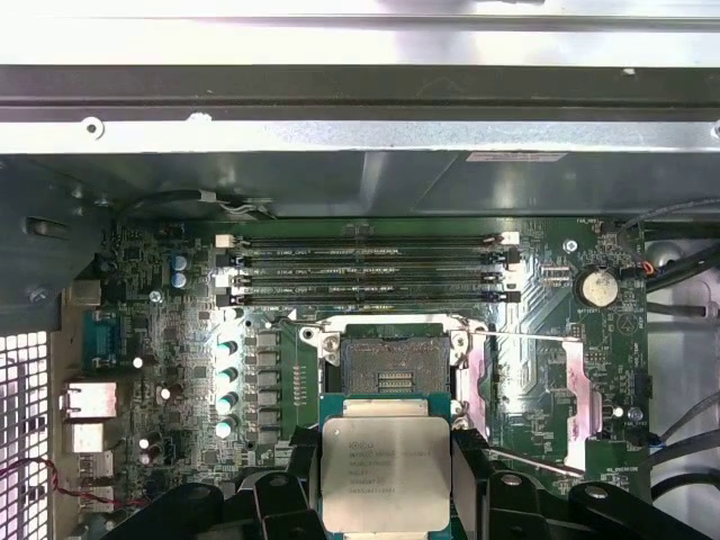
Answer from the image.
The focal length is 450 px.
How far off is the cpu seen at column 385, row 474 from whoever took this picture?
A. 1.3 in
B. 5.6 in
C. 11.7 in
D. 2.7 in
B. 5.6 in
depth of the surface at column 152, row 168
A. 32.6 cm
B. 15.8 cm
B. 15.8 cm
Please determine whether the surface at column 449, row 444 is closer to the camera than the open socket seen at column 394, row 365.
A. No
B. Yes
B. Yes
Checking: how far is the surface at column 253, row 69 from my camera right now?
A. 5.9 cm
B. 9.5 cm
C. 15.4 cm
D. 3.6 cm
B. 9.5 cm
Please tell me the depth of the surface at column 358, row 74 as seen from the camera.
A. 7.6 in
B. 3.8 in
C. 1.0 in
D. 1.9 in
B. 3.8 in
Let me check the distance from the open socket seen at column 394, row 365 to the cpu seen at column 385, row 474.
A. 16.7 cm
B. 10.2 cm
B. 10.2 cm
